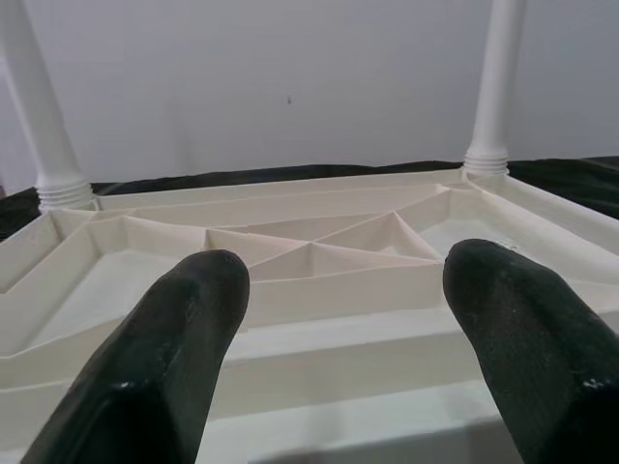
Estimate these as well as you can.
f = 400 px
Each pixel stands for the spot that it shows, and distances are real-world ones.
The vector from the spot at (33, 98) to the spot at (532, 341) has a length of 0.445 m.
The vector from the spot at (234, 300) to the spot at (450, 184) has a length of 0.409 m.
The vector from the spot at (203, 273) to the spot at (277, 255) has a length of 0.206 m.
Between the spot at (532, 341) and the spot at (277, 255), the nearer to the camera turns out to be the spot at (532, 341).
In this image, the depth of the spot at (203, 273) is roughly 0.083 m.
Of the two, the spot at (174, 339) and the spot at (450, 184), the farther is the spot at (450, 184).
